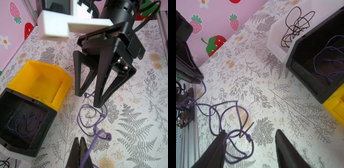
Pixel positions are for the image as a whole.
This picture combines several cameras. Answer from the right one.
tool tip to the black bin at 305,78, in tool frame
Move the gripper 4.7 in right, 0.1 in up and 5.1 in forward.

